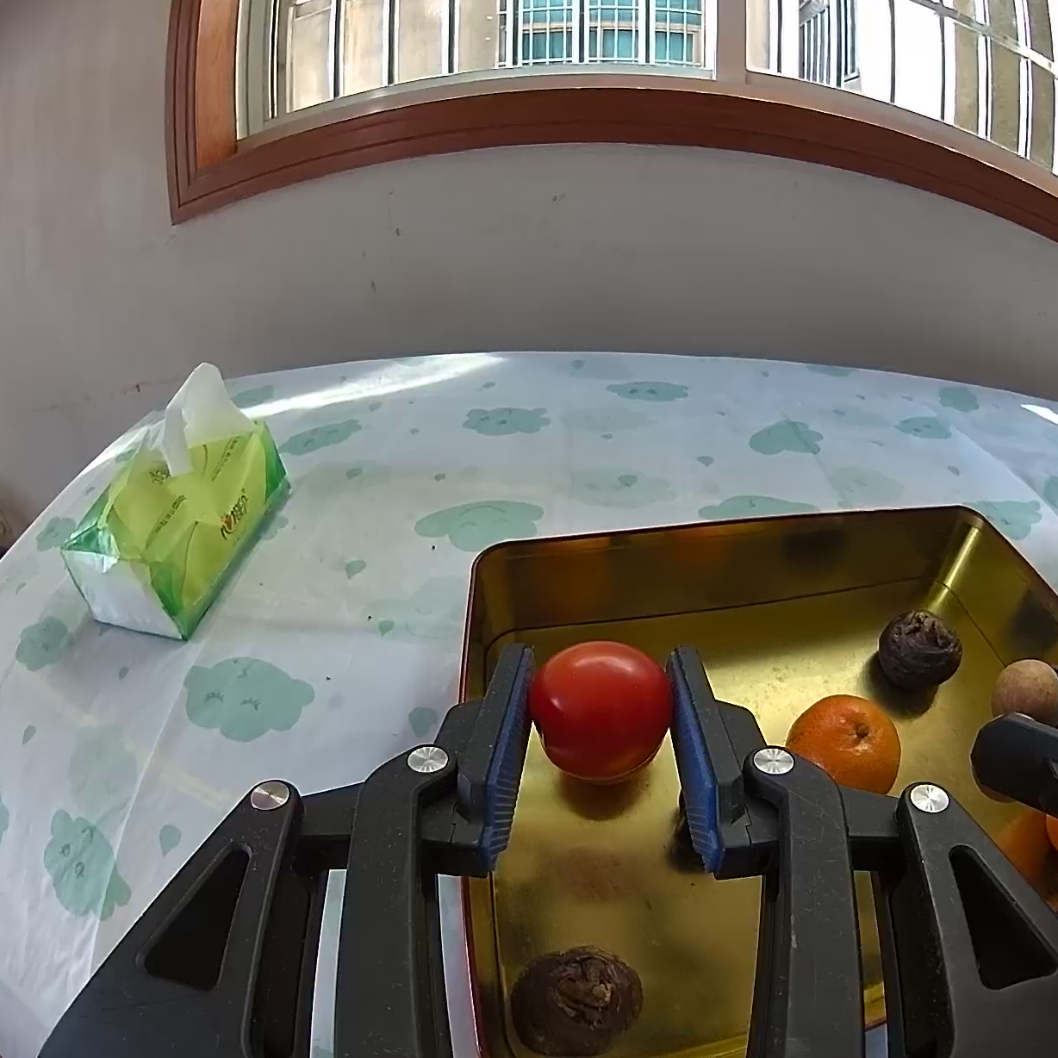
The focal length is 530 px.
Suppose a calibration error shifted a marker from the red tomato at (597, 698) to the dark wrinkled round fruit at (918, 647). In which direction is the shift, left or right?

right

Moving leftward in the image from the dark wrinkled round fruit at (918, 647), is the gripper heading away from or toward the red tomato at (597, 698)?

toward

